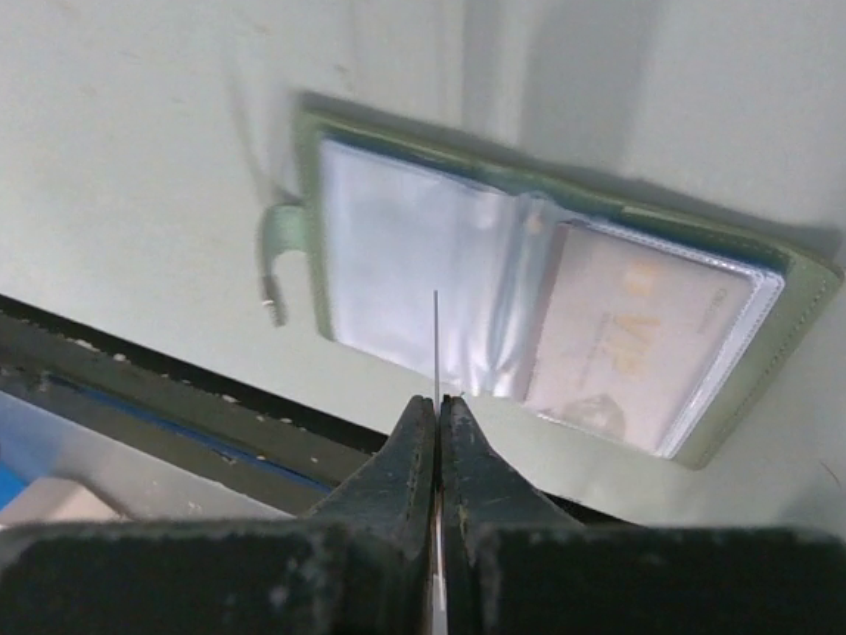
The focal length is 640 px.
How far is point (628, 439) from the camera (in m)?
0.230
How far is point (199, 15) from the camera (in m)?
0.182
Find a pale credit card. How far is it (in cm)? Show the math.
Position in the image: (641, 308)
Edge pixels: (541, 315), (710, 367)
Size in the image = √((710 − 541)² + (367 − 315)²) = 177 px
Actual size ≈ 5.5 cm
Depth = focal length × actual size ÷ size in the image = 640 × 5.5 ÷ 177 = 19.9 cm
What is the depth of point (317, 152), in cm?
19.7
